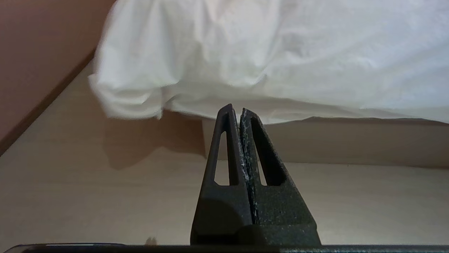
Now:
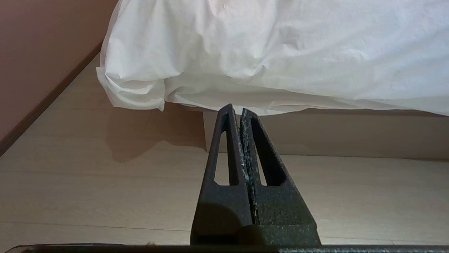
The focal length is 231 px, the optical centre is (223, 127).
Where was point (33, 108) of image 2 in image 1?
[28, 113]
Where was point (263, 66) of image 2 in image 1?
[265, 75]
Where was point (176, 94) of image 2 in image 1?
[174, 102]
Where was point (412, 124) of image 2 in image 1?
[419, 132]
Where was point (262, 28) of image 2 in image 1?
[265, 35]
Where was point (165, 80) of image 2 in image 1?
[162, 88]
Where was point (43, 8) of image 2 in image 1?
[38, 10]
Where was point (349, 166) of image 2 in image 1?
[353, 174]
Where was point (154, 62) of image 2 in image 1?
[150, 70]
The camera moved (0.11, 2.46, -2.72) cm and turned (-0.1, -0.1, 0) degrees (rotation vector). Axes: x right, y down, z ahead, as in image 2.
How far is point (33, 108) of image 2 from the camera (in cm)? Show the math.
Same point in image 1: (28, 113)
Lens distortion: small
Without the rotation = (28, 113) rotated by (0.1, 0.1, 0) degrees = (29, 113)
Disparity in y = 113 - 108 = 5 px, too small to triangulate
Estimated depth ≈ 110.1 cm
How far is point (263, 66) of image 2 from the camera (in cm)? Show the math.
Same point in image 1: (265, 75)
Lens distortion: small
Without the rotation = (265, 75) rotated by (0.1, 0.1, 0) degrees = (265, 75)
Disparity in y = 75 - 66 = 9 px, too small to triangulate
Estimated depth ≈ 53.6 cm
